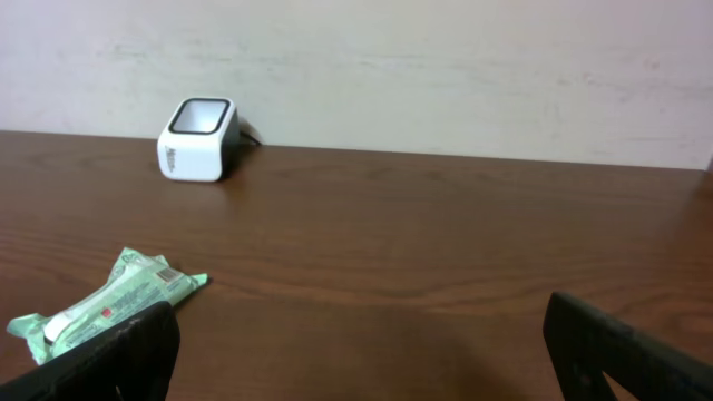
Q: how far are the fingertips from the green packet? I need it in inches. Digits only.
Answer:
10.4
